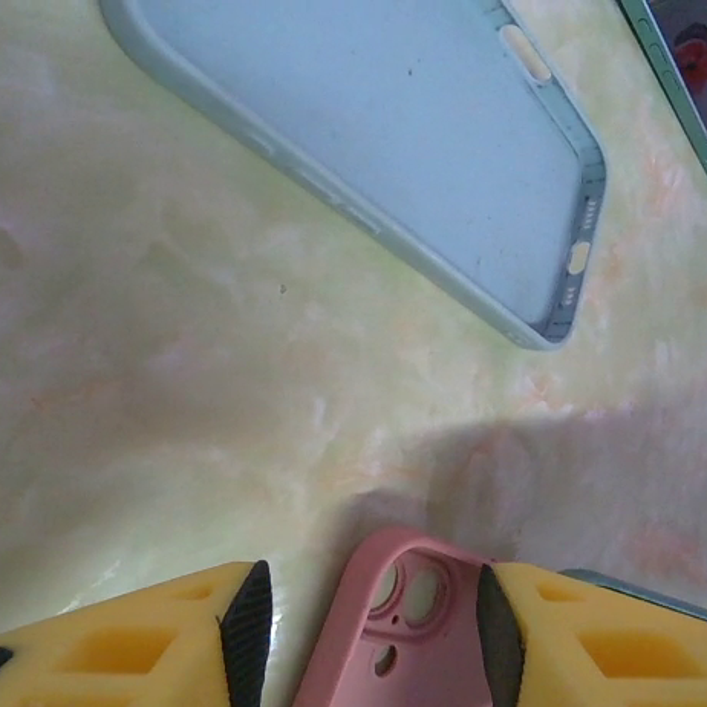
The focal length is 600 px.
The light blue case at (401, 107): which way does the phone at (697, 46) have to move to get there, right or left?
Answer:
Left
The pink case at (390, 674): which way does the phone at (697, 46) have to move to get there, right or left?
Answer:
Left
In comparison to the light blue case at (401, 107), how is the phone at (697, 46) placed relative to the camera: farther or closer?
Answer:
Farther
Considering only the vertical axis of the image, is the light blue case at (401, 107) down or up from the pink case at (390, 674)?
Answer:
Up
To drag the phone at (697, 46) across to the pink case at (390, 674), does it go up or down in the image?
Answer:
Down
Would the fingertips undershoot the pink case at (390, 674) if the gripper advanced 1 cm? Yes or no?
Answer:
Yes
